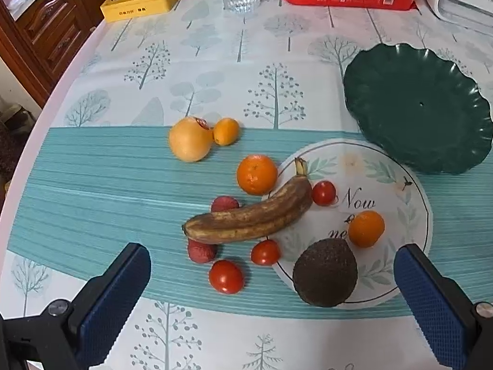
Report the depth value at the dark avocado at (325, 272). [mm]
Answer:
241 mm from the camera.
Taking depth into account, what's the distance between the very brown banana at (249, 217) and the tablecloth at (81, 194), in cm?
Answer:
Estimated: 25.4 cm.
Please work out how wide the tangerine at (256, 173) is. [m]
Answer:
Something like 0.045 m.
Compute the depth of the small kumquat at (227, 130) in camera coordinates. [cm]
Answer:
Around 35.3 cm.
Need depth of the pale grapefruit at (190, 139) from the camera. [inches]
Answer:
About 12.9 in.
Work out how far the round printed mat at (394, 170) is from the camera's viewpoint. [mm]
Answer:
Estimated at 342 mm.
